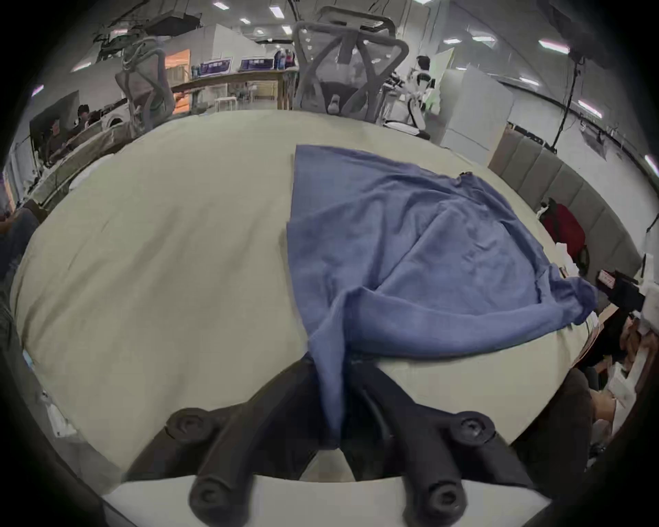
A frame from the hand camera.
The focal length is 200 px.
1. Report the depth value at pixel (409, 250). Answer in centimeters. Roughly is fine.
roughly 19cm
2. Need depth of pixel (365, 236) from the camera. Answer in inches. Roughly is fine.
roughly 8in
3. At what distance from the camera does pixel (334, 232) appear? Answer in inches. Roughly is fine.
roughly 7in
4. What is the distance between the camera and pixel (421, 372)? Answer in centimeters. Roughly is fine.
roughly 12cm
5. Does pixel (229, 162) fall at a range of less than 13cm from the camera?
no
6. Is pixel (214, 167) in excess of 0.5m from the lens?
no
